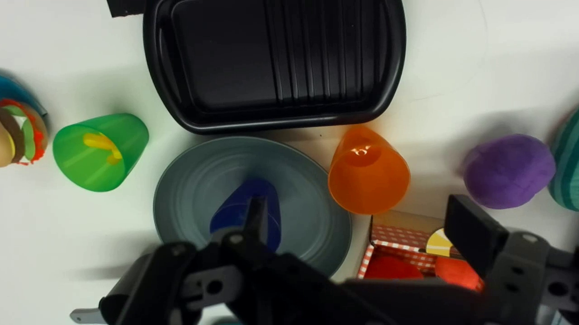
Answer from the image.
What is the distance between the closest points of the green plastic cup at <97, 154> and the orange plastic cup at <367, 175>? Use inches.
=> 8.1 inches
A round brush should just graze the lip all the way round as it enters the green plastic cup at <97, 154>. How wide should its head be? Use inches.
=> 2.9 inches
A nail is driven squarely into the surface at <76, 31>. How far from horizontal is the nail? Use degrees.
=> 90 degrees
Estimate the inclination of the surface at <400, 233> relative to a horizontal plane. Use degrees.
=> 79 degrees
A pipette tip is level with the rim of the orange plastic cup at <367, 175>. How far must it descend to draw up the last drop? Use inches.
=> 2.9 inches
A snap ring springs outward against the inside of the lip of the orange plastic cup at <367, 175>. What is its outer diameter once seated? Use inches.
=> 2.7 inches
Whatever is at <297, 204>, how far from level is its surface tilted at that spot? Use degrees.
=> 4 degrees
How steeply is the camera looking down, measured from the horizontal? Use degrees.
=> 63 degrees
